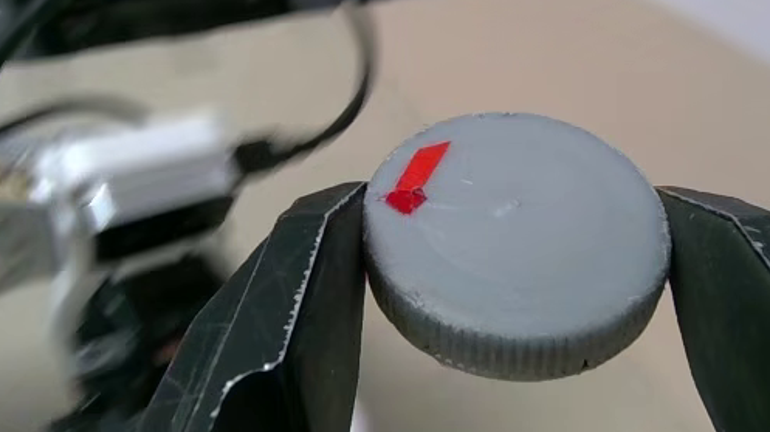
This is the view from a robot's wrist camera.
Q: Grasp planning: width of the grey ribbed lid? Give it in inches. Tell me briefly.
A: That'd be about 1.8 inches.
